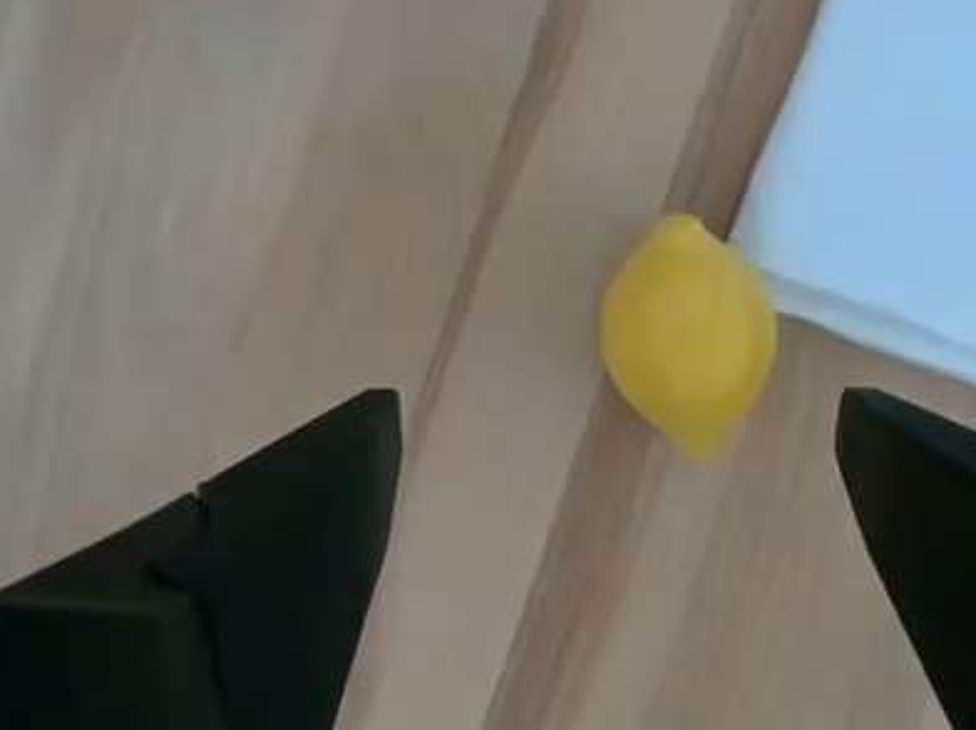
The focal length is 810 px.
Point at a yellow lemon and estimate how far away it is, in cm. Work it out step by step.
Location: (686, 309)
Opposite edges: (619, 275), (758, 393)
Span in pixels = sqrt((758 - 619)**2 + (393 - 275)**2) = 182 px
Actual span ~ 4.4 cm
Depth = focal length * actual span / span in pixels = 810 * 4.4 / 182 = 19.6 cm
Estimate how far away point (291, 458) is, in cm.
8.2
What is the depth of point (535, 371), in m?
0.219
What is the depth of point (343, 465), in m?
0.085
